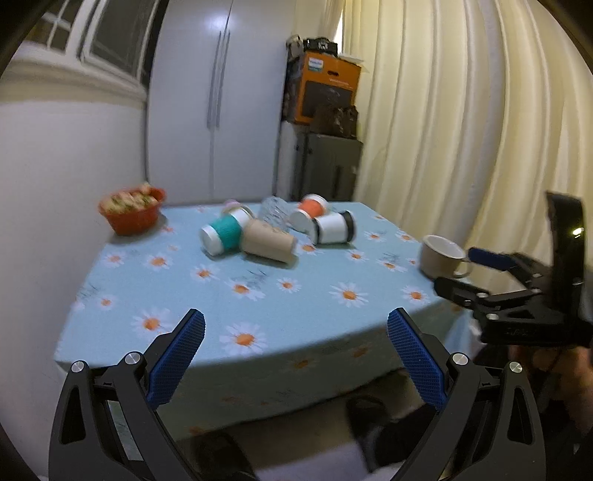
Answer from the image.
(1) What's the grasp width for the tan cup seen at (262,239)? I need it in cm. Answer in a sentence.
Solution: In reality, the tan cup seen at (262,239) is 5.7 centimetres wide.
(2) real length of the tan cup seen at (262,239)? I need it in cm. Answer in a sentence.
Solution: Based on the photo, the length of the tan cup seen at (262,239) is estimated at 9.5 centimetres.
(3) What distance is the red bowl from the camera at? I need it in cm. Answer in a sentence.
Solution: The red bowl sits 41.8 centimetres from the camera.
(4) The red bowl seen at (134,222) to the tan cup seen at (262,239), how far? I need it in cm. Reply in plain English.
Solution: Straight-line distance, the red bowl seen at (134,222) to the tan cup seen at (262,239): 30.7 centimetres.
